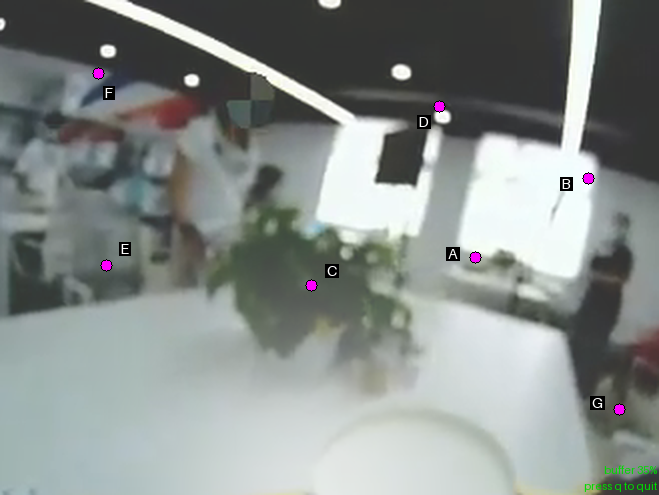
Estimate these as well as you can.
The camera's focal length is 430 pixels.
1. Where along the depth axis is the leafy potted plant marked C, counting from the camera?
approx. 2.2 feet
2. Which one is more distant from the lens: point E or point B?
point B
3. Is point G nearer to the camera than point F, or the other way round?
point G
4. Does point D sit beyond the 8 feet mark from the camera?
yep
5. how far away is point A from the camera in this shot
approx. 15.9 feet
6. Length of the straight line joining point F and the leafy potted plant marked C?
approx. 17.4 feet
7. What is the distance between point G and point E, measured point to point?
approx. 12.5 feet
